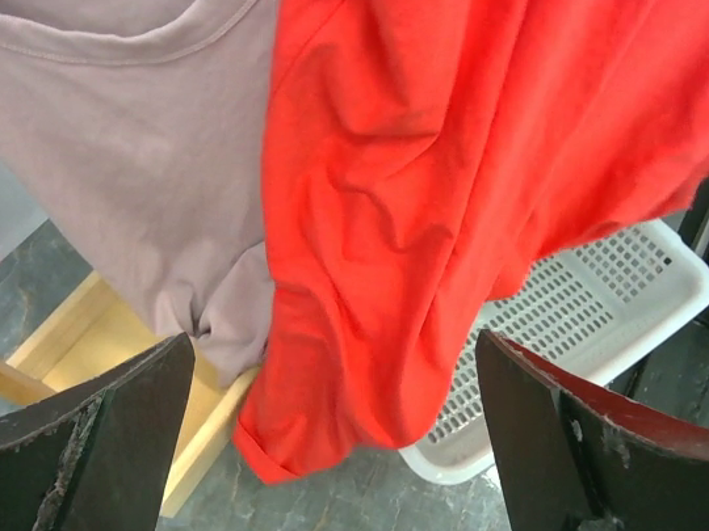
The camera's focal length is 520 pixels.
**Question:** Which is nearer to us in this shot, the spot at pixel 208,418 or the spot at pixel 588,487?
**Answer:** The spot at pixel 588,487

**Question:** Say the depth of the spot at pixel 630,274. Measure in cm. No need to be exact. Say it as you would aloud.
**Answer:** Fifty-five centimetres

**Question:** need distance the spot at pixel 353,43 to the spot at pixel 630,274
Measure in cm. No need to be exact. Say it as you would aloud.
**Answer:** Forty-three centimetres

**Question:** Estimate depth: the spot at pixel 353,43. Measure in cm. No need to be exact. Say it as you would aloud.
**Answer:** Twenty-seven centimetres

**Question:** Depth order question: does the spot at pixel 236,54 come after the spot at pixel 189,367 going away from the camera?
**Answer:** Yes

**Question:** The spot at pixel 20,320 — depth (cm)? No need to be exact. Say it as you would aloud.
**Answer:** Sixty centimetres

